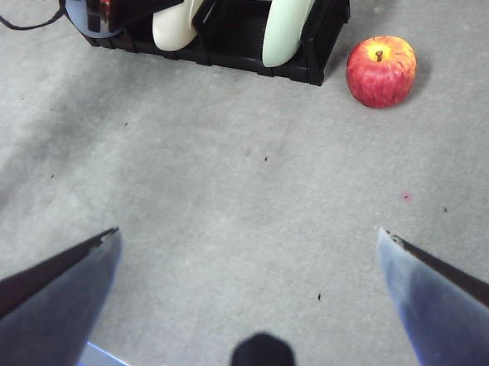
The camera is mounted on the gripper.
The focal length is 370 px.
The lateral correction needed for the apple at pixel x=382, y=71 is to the right.
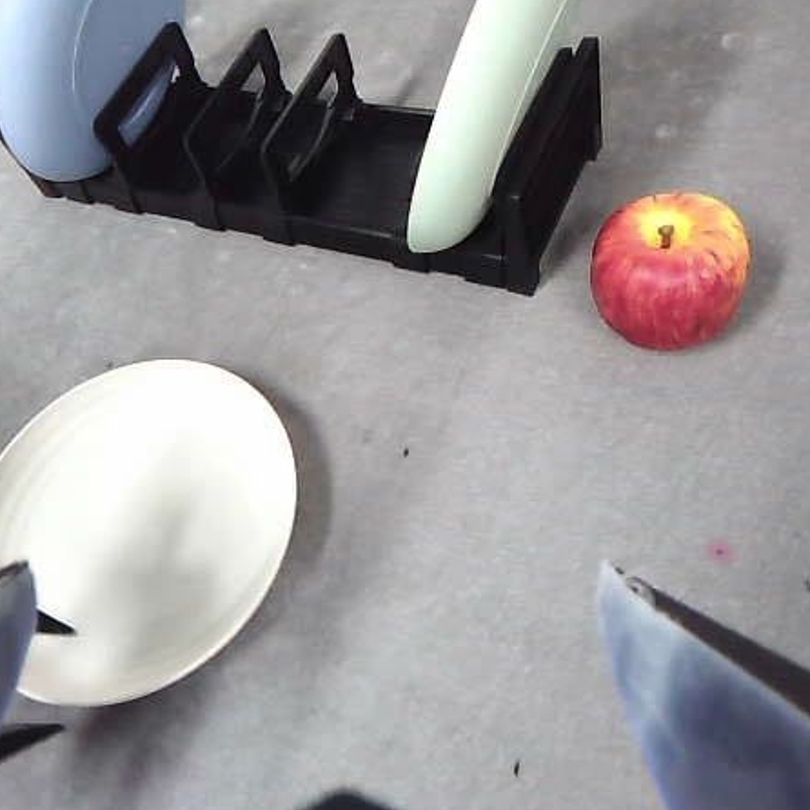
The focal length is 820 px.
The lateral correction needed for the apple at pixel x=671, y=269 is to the right.
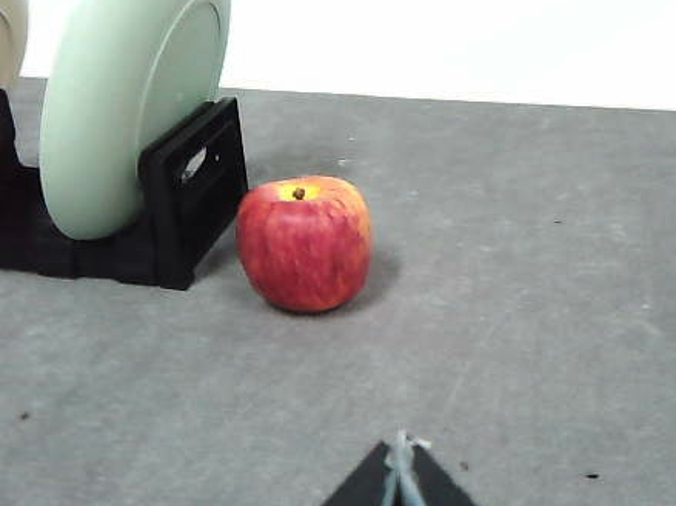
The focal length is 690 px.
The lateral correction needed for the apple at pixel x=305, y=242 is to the left.
